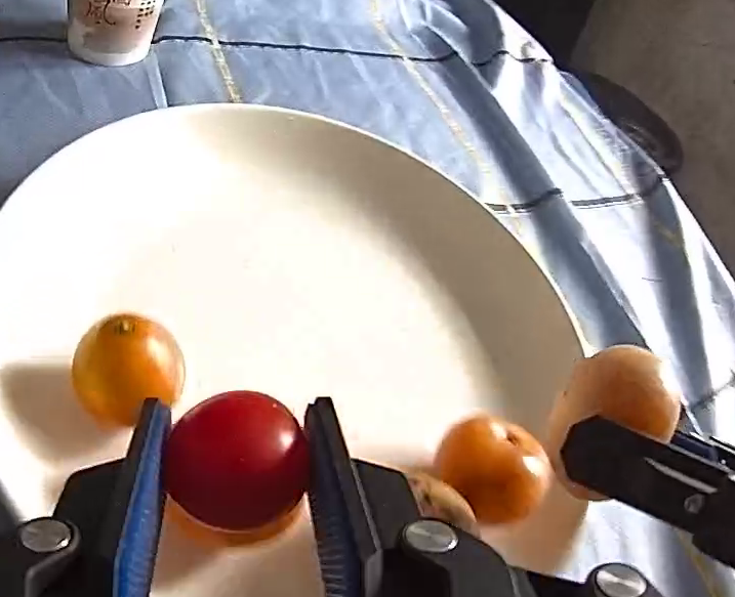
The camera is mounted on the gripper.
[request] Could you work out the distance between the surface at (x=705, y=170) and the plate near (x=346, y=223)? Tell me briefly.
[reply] Looks like 1403 mm.
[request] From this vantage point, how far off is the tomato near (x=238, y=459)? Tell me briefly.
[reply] About 106 mm from the camera.
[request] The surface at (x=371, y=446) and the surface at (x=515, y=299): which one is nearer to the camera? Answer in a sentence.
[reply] It's the surface at (x=371, y=446).
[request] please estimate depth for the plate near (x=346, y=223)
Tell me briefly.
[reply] About 311 mm from the camera.
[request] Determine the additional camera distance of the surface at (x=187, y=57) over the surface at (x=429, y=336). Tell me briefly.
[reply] About 79 mm further away.
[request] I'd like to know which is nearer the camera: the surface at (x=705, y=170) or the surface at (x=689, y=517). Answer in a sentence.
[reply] The surface at (x=689, y=517) is nearer.
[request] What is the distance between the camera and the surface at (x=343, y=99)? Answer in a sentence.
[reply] It's about 398 mm away.
